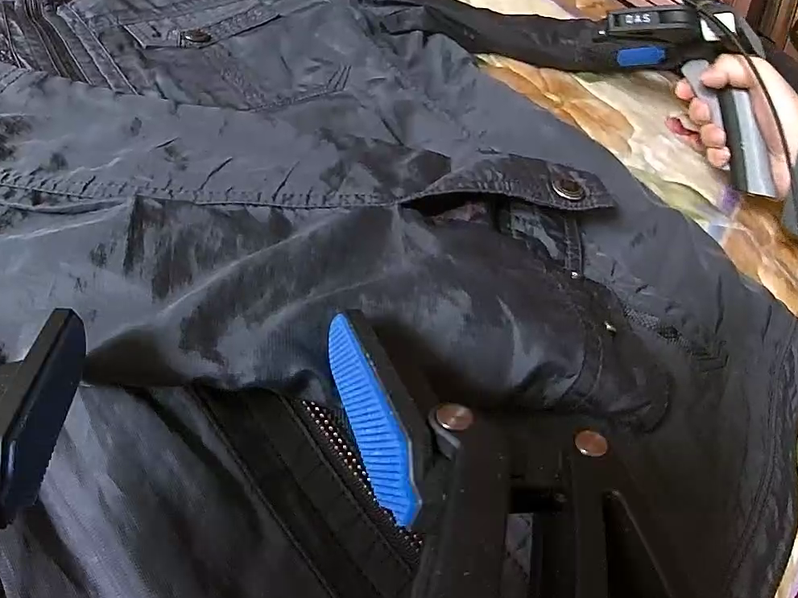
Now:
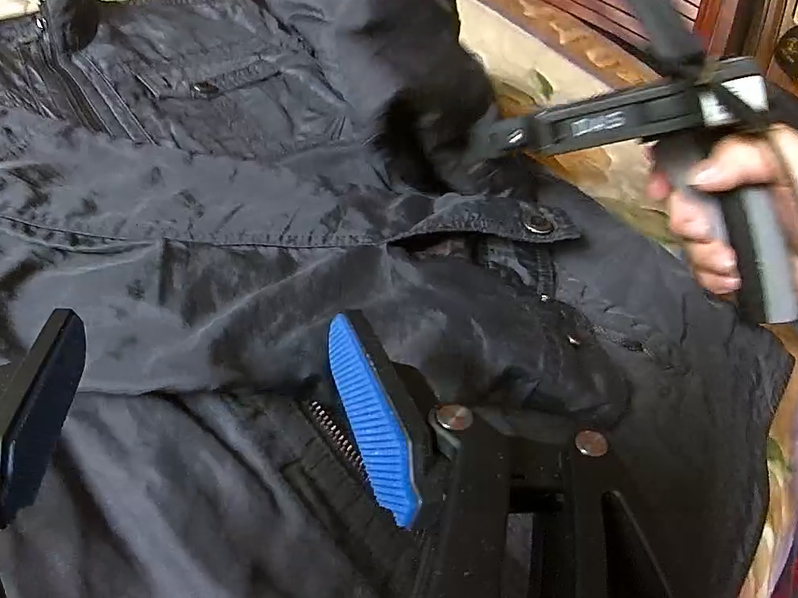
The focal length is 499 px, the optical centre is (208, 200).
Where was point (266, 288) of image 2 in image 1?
[254, 254]
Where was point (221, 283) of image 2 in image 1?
[201, 249]
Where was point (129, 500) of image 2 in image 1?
[77, 511]
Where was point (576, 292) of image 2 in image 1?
[605, 269]
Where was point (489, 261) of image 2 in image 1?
[514, 230]
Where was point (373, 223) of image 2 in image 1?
[382, 181]
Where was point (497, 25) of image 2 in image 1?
out of view
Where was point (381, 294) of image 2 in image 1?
[391, 266]
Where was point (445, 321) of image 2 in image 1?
[468, 302]
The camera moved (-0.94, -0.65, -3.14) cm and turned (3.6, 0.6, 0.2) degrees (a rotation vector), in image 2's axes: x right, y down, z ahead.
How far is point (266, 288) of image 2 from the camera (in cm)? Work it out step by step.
Match in image 1: (254, 254)
Lens distortion: small
Corrected for the turn = (254, 254) rotated by (-3.6, -0.6, -0.2) degrees = (249, 286)
Shift in x = 249 - 266 = -17 px
Pixels from centre = 249 - 208 = 41 px
Depth = (focal length * move right - pixels from centre * move ahead) / shift = (499 * (-0.94) - 41 * (-3.14)) / (-17) = (-469.06 - (-128.74)) / (-17) = -340.32 / (-17) = 20.0 cm
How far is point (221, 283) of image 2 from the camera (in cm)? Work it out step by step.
Match in image 1: (201, 249)
Lens distortion: small
Corrected for the turn = (201, 249) rotated by (-3.6, -0.6, -0.2) degrees = (196, 281)
Shift in x = 196 - 221 = -25 px
Pixels from centre = 196 - 208 = -12 px
Depth = (focal length * move right - pixels from centre * move ahead) / shift = (499 * (-0.94) - (-12) * (-3.14)) / (-25) = (-469.06 - 37.68) / (-25) = -506.74 / (-25) = 20.3 cm
